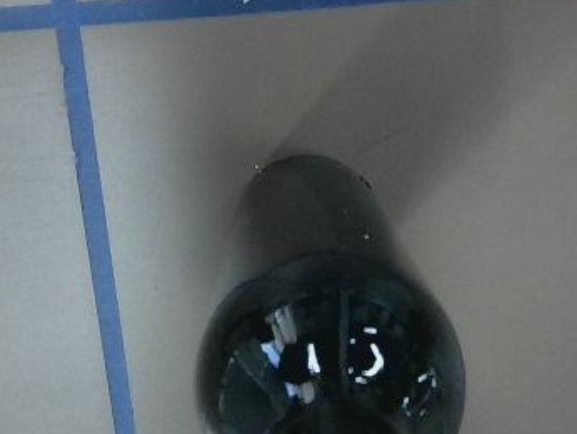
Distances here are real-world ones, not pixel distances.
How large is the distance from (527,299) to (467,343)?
35 millimetres

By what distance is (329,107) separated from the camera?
0.334 m

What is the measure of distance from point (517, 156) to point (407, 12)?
8.0 cm

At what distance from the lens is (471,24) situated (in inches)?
12.80

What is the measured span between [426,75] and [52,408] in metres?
0.234

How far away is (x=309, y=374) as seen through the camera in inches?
7.11

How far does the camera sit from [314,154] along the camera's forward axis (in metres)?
0.339

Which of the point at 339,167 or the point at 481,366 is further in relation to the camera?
the point at 481,366

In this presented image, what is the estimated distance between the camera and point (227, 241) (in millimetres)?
350

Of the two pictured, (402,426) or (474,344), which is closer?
(402,426)

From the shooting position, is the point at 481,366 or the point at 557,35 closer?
the point at 557,35

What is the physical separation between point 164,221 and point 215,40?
8.3 cm

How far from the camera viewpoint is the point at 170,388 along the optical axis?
0.370 metres

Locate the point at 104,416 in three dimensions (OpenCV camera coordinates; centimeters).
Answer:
(-8.9, 9.7, 37.4)

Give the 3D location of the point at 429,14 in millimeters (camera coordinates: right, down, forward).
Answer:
(59, -85, 324)

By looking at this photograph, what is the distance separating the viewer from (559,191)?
347mm

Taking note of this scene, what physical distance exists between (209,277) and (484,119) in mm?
142

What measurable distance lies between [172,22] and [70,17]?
42mm

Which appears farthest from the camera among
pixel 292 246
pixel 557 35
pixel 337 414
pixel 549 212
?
pixel 549 212

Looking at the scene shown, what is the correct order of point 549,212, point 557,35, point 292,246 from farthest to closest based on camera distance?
point 549,212 → point 557,35 → point 292,246

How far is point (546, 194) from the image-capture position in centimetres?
34.7

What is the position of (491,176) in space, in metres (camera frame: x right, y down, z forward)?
(0.090, -0.018, 0.344)

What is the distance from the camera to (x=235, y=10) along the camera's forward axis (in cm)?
32.2
